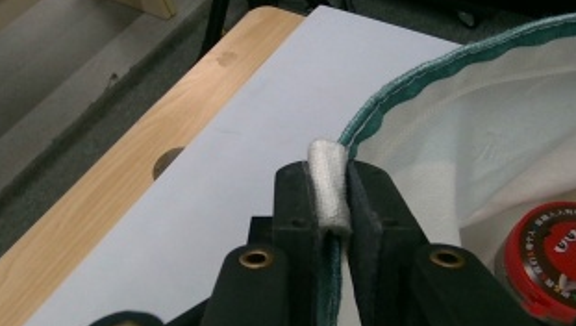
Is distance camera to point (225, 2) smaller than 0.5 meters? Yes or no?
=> no
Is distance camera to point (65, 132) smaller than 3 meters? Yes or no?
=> yes
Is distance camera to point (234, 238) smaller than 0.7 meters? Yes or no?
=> yes
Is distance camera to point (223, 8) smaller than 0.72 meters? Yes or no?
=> no
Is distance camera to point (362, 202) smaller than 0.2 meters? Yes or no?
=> yes
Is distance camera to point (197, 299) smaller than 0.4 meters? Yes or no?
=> yes
